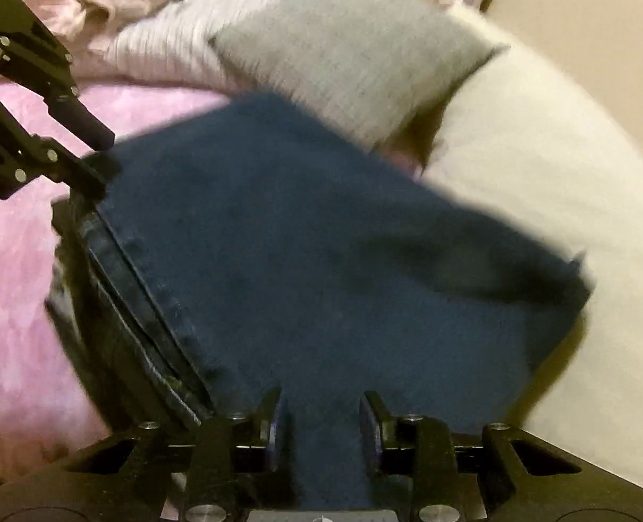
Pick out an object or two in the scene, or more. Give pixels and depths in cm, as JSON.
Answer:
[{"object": "grey pillow", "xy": [355, 56], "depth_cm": 64.1}, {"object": "pants", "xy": [323, 257], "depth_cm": 22.4}, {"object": "cream pillow", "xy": [563, 178], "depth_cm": 37.6}]

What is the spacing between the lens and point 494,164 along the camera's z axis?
18.87 inches

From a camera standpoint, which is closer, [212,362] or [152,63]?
[212,362]

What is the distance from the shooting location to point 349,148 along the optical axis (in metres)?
0.30

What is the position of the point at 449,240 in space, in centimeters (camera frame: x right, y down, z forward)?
(8.1, -1.4, 24.0)

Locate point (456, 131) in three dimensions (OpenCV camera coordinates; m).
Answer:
(0.227, -0.223, 0.614)

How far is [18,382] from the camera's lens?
250 millimetres

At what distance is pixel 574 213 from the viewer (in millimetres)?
339

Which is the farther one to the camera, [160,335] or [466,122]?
[466,122]

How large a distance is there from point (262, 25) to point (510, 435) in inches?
31.80

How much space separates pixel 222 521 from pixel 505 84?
0.71 metres

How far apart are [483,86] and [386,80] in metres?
0.18

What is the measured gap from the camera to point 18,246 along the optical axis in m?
0.37

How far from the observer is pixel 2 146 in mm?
146

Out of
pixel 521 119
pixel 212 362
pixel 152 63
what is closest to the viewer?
pixel 212 362

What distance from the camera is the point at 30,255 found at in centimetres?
37.0

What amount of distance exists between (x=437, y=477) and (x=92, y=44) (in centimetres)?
92.4

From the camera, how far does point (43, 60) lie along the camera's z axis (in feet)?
0.58
